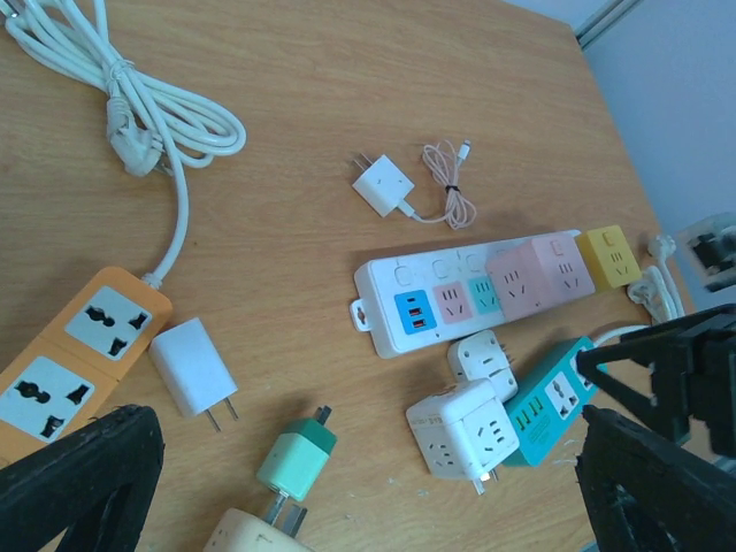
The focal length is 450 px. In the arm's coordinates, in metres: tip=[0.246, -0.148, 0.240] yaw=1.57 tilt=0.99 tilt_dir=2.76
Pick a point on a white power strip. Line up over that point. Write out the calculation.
White power strip: at (422, 299)
Going straight down, the gripper lands at: (186, 460)
Error right in the picture ≈ 0.162 m
Error up in the picture ≈ 0.128 m
Picture right, in the arm's axes = (cos(yaw), sin(yaw)) = (cos(1.57), sin(1.57)) = (0.001, 1.000)
Picture up, in the arm's axes = (-sin(yaw), cos(yaw)) = (-1.000, 0.001)
Move = error right * picture right + error up * picture up = 0.162 * (0.001, 1.000) + 0.128 * (-1.000, 0.001) = (-0.128, 0.162) m
New position = tip + move = (0.246, -0.148) + (-0.128, 0.162) = (0.118, 0.014) m
Length of the move = sqrt((-0.128)^2 + 0.162^2) = 0.206 m
Lined up before moving (within 0.02 m)? 0.206 >= 0.02, so no
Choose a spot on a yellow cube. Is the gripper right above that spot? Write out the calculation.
Yellow cube: at (604, 247)
Going straight down, the gripper lands at: (186, 460)
Error right in the picture ≈ 0.330 m
Error up in the picture ≈ 0.192 m
Picture right, in the arm's axes = (cos(yaw), sin(yaw)) = (cos(1.57), sin(1.57)) = (0.001, 1.000)
Picture up, in the arm's axes = (-sin(yaw), cos(yaw)) = (-1.000, 0.001)
Move = error right * picture right + error up * picture up = 0.330 * (0.001, 1.000) + 0.192 * (-1.000, 0.001) = (-0.192, 0.330) m
New position = tip + move = (0.246, -0.148) + (-0.192, 0.330) = (0.054, 0.182) m
Length of the move = sqrt((-0.192)^2 + 0.330^2) = 0.382 m
Lined up (within 0.02 m)? 0.382 >= 0.02, so no
